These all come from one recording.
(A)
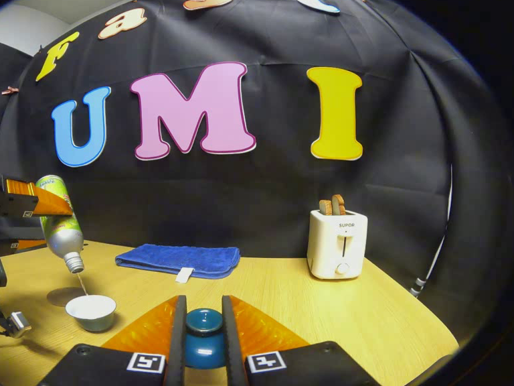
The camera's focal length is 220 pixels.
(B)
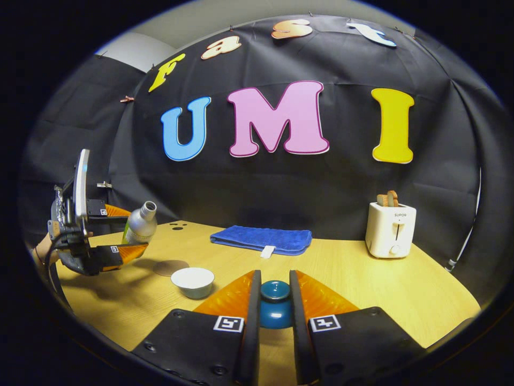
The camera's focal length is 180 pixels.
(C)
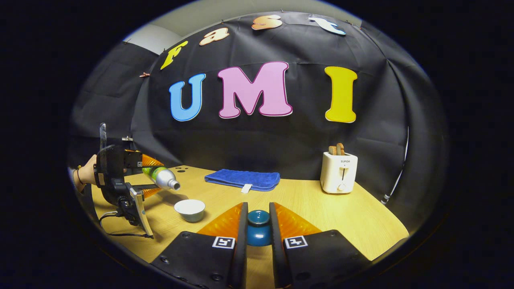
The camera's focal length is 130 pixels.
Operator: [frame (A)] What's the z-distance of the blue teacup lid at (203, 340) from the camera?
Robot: 9 cm
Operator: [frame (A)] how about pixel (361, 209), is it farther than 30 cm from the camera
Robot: yep
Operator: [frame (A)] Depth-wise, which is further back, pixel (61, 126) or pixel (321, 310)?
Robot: pixel (61, 126)
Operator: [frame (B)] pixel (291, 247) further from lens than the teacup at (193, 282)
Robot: yep
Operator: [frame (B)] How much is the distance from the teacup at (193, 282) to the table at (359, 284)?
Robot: 34 cm
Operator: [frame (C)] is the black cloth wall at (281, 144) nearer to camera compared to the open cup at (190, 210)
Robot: nope
